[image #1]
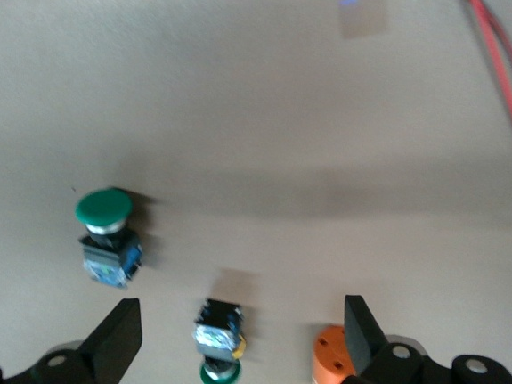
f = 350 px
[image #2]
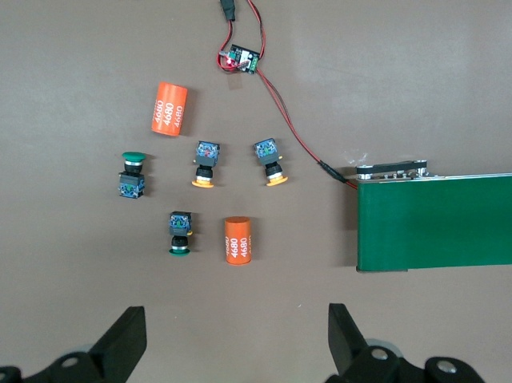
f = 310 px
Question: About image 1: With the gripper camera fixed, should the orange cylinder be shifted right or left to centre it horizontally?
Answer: Left

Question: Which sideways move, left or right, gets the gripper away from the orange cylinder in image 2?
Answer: Right

